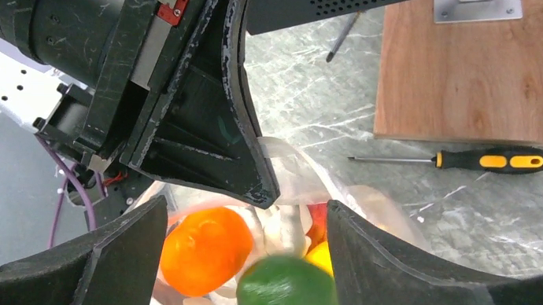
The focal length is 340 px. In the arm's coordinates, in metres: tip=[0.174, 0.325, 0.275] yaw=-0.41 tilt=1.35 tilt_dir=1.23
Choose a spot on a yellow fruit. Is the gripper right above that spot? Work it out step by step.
Yellow fruit: at (317, 257)
Spot straight below the gripper: (297, 260)
Error right in the image ≈ 0.012 m
Error up in the image ≈ 0.005 m
Image right, in the arm's axes = (cos(yaw), sin(yaw)) = (cos(-0.41), sin(-0.41)) = (0.917, -0.399)
Image up, in the arm's axes = (-sin(yaw), cos(yaw)) = (0.399, 0.917)
Move = error right × image right + error up × image up = 0.012 × (0.917, -0.399) + 0.005 × (0.399, 0.917) = (0.013, 0.000) m
Target = tip + move = (0.174, 0.325) + (0.013, 0.000) = (0.187, 0.325) m
Length of the move = √(0.013² + 0.000²) = 0.013 m
Lined up (within 0.02 m)? 0.013 < 0.02, so yes
